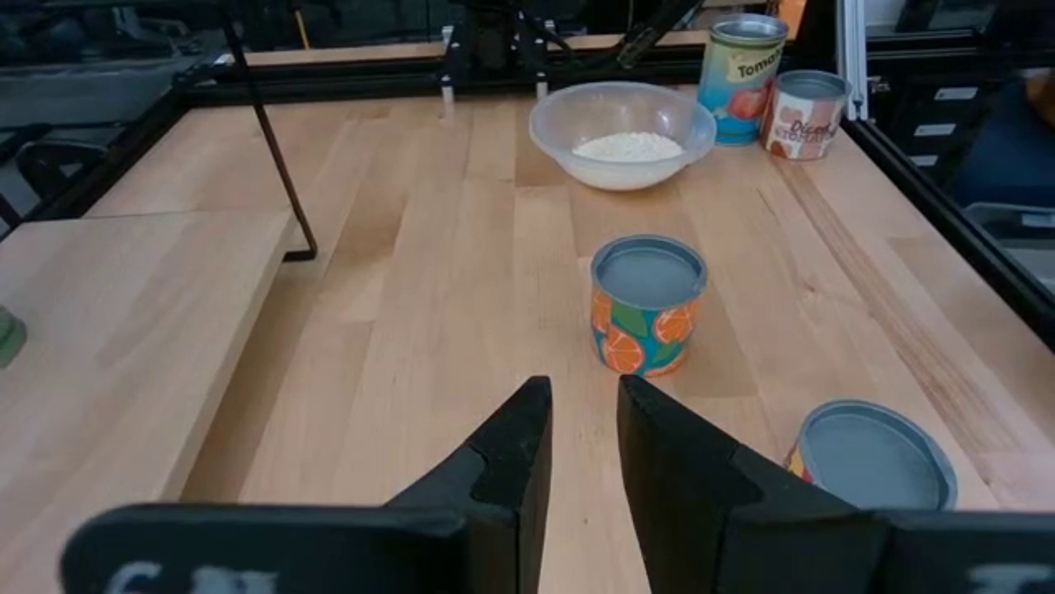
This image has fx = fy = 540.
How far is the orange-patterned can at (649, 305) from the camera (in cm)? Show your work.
Actual size: about 5.8 cm
Opposite edges: (590, 305), (698, 305)
Apparent size = 698 - 590 = 108 px
Distance = focal length * actual size / apparent size = 540 * 5.8 / 108 = 29.0 cm
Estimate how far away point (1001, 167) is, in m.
1.037
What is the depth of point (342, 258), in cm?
40.9
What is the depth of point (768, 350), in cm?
32.8
